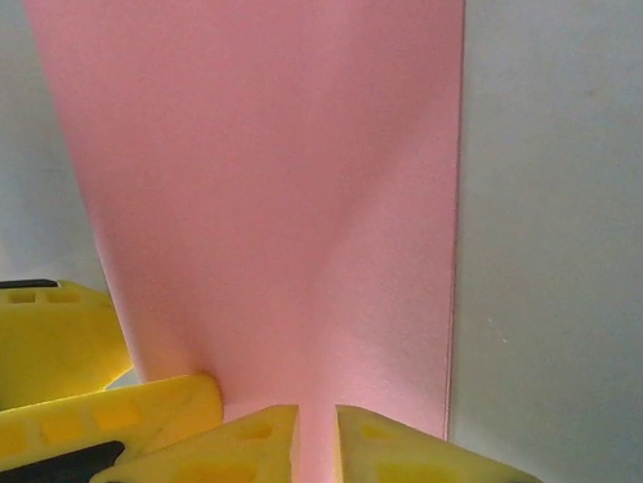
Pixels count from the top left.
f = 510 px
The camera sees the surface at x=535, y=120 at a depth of 0.066 m.
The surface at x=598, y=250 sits 0.068 m from the camera.
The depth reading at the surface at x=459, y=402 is 0.094 m.
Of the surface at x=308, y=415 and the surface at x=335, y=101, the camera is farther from the surface at x=308, y=415.
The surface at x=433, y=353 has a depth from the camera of 0.093 m.
